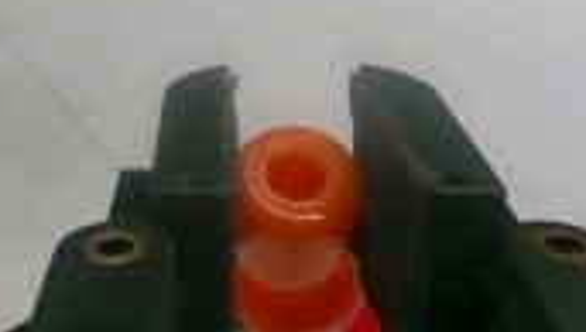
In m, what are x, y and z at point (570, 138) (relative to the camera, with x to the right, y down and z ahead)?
(0.096, -0.010, 0.269)

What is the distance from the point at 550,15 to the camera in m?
0.320

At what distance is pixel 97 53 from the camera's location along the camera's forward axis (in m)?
0.328

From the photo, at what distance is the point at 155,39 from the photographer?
33.1 centimetres

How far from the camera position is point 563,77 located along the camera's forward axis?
0.959 feet

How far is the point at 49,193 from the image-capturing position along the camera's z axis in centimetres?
26.8

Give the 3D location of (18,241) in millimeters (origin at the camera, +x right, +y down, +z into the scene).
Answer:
(-95, 26, 254)

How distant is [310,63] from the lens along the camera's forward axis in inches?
12.23

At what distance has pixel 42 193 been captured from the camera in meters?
0.268

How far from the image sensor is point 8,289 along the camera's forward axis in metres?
0.239

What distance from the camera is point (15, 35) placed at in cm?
34.2
